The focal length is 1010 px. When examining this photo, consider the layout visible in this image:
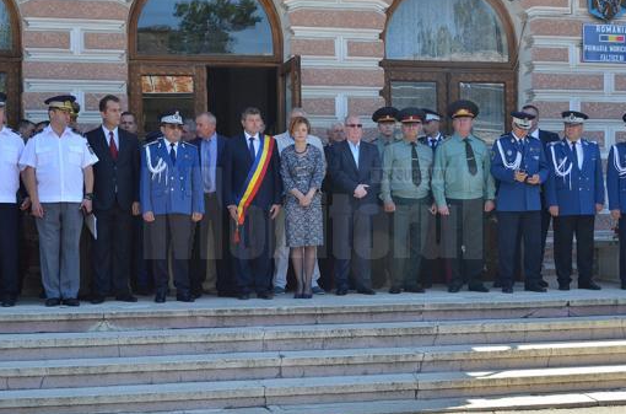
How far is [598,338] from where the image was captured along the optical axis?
32.8 ft

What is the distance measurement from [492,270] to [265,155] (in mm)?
3724

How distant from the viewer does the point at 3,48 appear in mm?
11878

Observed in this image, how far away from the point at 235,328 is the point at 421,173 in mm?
3060

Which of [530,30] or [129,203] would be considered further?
[530,30]

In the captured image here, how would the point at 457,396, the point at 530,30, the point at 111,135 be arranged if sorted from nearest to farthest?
the point at 457,396 → the point at 111,135 → the point at 530,30

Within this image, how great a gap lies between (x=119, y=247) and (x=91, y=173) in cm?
82

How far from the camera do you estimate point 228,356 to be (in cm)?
897

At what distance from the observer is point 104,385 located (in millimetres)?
8608

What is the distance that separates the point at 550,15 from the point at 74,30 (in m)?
6.06

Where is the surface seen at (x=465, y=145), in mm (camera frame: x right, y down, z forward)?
(1731, -695, 11417)

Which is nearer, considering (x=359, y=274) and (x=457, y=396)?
(x=457, y=396)

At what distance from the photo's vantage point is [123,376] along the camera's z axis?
28.3 feet

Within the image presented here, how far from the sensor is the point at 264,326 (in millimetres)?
9610

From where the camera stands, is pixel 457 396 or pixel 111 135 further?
pixel 111 135

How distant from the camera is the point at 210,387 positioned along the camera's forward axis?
8.56 meters

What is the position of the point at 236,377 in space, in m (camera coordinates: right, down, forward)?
(-0.68, 1.50, 8.87)

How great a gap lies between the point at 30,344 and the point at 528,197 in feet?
18.4

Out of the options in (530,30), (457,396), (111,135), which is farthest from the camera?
(530,30)

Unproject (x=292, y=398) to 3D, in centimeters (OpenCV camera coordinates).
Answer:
(-17, 164, 861)

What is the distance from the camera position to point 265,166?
422 inches

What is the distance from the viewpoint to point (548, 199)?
1154 centimetres

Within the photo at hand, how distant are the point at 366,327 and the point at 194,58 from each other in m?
4.57
